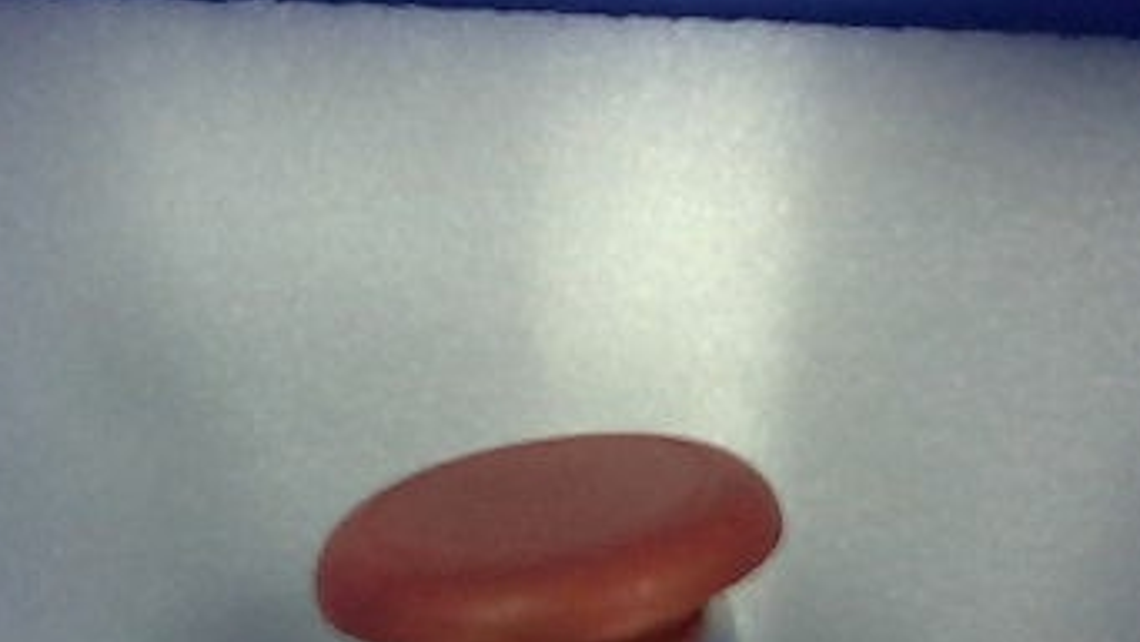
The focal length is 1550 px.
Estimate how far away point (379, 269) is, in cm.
15.8
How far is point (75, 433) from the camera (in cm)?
16.0
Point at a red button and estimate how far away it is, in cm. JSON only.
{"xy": [549, 566], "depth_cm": 13.6}
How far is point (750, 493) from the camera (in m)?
0.145
